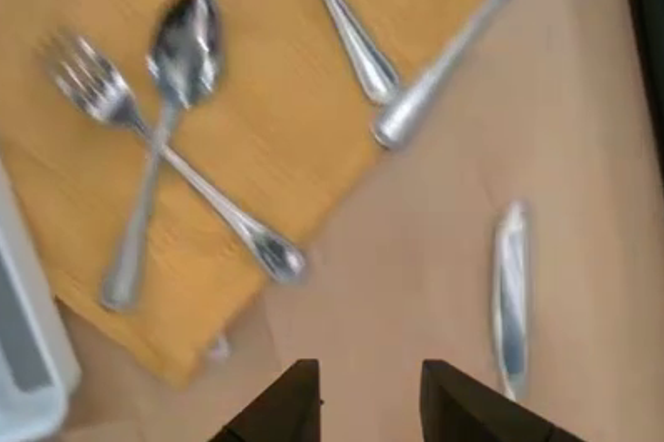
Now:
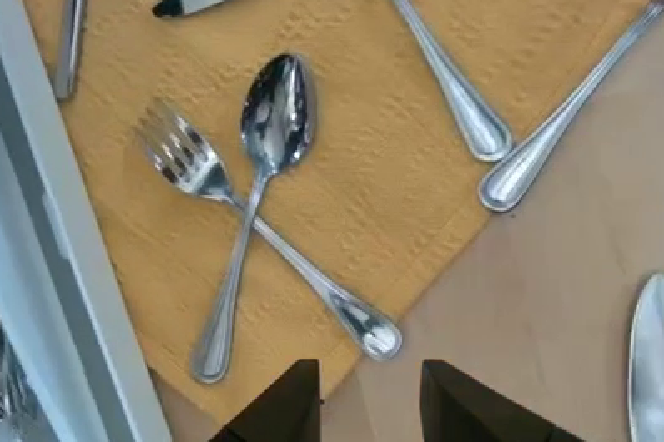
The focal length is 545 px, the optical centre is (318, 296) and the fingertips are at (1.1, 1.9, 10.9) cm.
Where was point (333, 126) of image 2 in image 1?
[240, 61]
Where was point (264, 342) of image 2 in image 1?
[174, 270]
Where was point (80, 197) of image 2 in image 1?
out of view
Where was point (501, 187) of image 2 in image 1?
[391, 126]
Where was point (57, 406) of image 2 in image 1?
out of view
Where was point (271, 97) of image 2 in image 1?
[180, 29]
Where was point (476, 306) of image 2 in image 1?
[370, 233]
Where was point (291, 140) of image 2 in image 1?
[200, 73]
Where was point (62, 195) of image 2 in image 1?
out of view
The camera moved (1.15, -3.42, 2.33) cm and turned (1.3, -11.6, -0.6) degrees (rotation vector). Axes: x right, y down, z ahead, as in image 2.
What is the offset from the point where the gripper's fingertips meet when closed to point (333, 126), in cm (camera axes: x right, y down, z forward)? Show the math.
Same point in image 1: (240, 61)
Lens distortion: small
With the camera's turn undone = (240, 61) rotated by (-1.3, 11.6, 0.6) degrees = (353, 77)
Parallax in y = 77 - 126 = -49 px
Pixels from centre = 77 - 296 = -219 px
Depth = (focal length * move down - pixels from centre * move ahead) / parallax = (545 * (-3.42) - (-219) * 2.33) / (-49) = (-1863.9 - (-510.27)) / (-49) = -1353.63 / (-49) = 27.6 cm
Right of the camera = (x - centre x) * depth / focal length = (333 - 318) * 27.6 / 545 = 0.8 cm
Down from the camera = (y - centre y) * depth / focal length = (126 - 296) * 27.6 / 545 = -8.6 cm
Offset = (right, down, depth) - fingertips = (0.8, -8.6, 27.6) - (1.1, 1.9, 10.9) = (-0.3, -10.5, 16.7) cm
Between the fingers? no
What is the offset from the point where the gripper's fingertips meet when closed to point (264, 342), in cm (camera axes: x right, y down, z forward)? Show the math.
Same point in image 1: (174, 270)
Lens distortion: small
With the camera's turn undone = (174, 270) rotated by (-1.3, 11.6, 0.6) degrees = (288, 282)
Parallax in y = 282 - 342 = -60 px
Pixels from centre = 282 - 296 = -14 px
Depth = (focal length * move down - pixels from centre * move ahead) / parallax = (545 * (-3.42) - (-14) * 2.33) / (-60) = (-1863.9 - (-32.62)) / (-60) = -1831.28 / (-60) = 30.5 cm
Right of the camera = (x - centre x) * depth / focal length = (264 - 318) * 30.5 / 545 = -3.0 cm
Down from the camera = (y - centre y) * depth / focal length = (342 - 296) * 30.5 / 545 = 2.6 cm
Offset = (right, down, depth) - fingertips = (-3.0, 2.6, 30.5) - (1.1, 1.9, 10.9) = (-4.1, 0.7, 19.6) cm
Between the fingers? no
